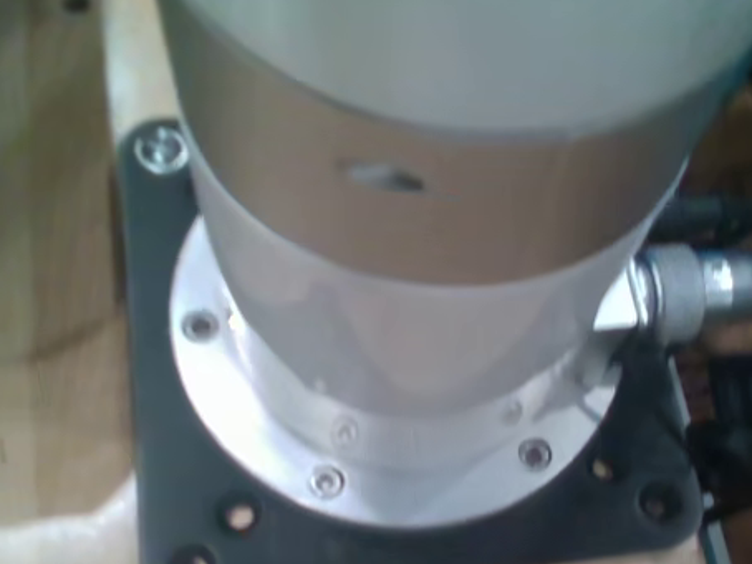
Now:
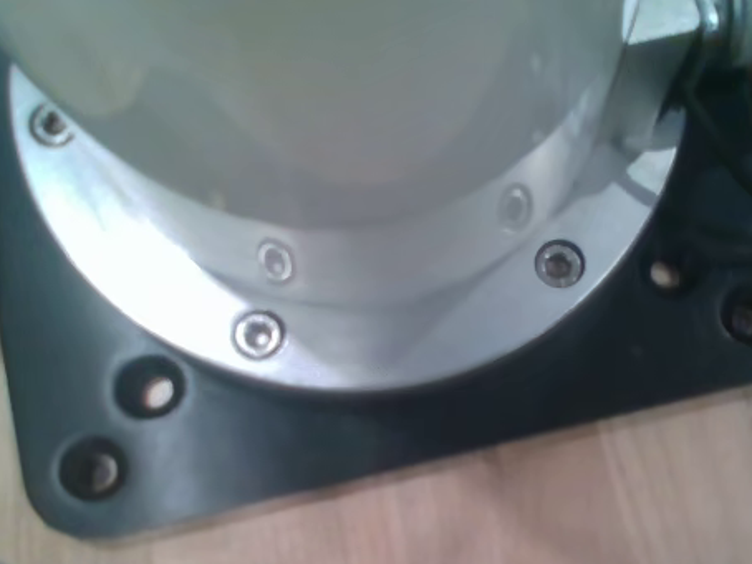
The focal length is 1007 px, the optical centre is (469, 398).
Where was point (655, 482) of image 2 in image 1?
out of view
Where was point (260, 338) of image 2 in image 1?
[325, 484]
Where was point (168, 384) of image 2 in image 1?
[250, 512]
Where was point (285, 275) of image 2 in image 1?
[350, 442]
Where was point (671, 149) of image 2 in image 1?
[612, 388]
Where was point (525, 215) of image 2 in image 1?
[516, 420]
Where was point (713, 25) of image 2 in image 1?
[644, 321]
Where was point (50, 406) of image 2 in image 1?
[166, 518]
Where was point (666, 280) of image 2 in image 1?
[603, 473]
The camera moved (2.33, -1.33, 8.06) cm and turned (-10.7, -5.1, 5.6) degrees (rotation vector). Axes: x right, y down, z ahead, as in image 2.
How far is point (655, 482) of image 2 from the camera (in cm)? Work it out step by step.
Same point in image 1: out of view, so can't triangulate
Depth ≈ 19.0 cm
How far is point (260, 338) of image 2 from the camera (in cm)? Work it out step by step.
Same point in image 1: (325, 484)
Lens distortion: small
Without the rotation = (325, 484) rotated by (10.7, 5.1, -5.6) degrees = (415, 305)
Parallax in x = 415 − 260 = 155 px
Pixels from centre = 415 − 469 = -54 px
Depth = (focal length × move right − pixels from centre × move ahead) / parallax = (1007 × 2.33 − (-54) × 8.06) / 155 = (2346.31 − (-435.24)) / 155 = 2781.55 / 155 = 17.9 cm
